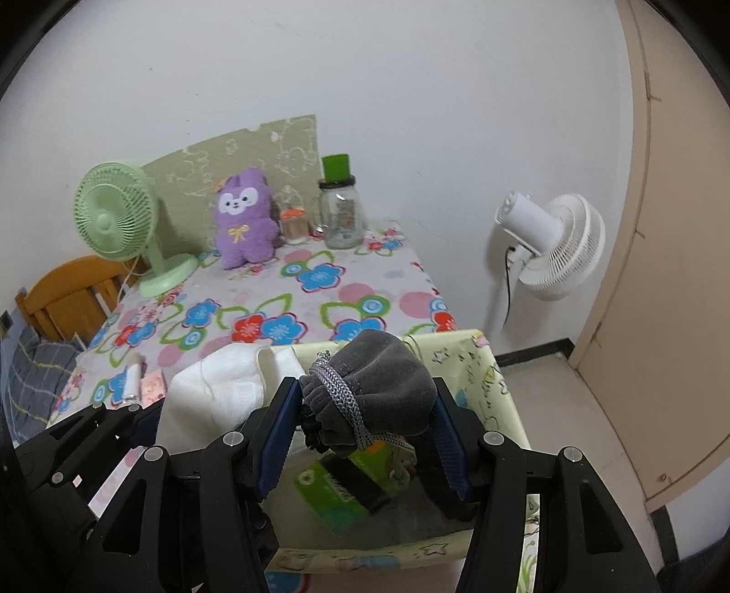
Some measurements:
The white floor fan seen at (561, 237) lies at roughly 51.0 cm from the camera.
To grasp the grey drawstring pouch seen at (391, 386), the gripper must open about 4.9 cm.
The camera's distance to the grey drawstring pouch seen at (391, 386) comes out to 10.8 cm.
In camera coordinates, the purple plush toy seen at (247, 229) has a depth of 51.3 cm.
